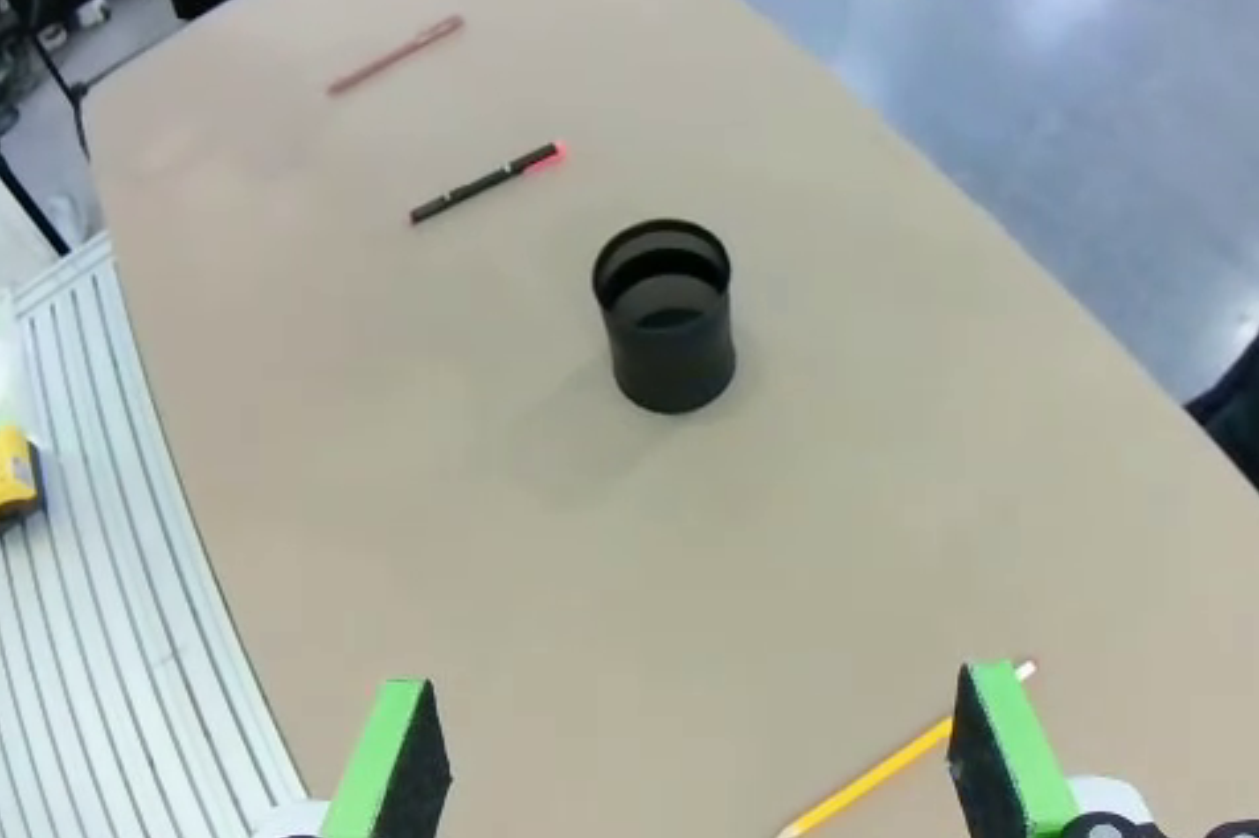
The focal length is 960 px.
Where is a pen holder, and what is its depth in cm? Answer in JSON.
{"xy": [662, 273], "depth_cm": 59.5}
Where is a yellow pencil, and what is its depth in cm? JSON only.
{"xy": [797, 828], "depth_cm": 49.3}
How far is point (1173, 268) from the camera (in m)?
1.780
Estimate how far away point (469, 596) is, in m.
0.577
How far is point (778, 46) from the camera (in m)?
0.783
